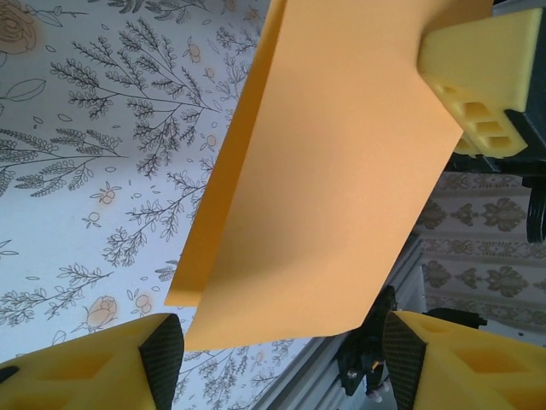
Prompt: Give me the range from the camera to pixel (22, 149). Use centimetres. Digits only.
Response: 16.9

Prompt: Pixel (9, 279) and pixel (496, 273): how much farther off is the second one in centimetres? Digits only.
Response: 48.8

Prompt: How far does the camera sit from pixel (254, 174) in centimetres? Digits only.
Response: 10.0

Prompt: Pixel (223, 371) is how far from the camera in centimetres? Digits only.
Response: 27.7

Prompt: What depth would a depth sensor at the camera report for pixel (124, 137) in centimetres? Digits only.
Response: 21.2

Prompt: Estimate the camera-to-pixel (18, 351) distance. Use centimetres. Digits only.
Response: 16.7

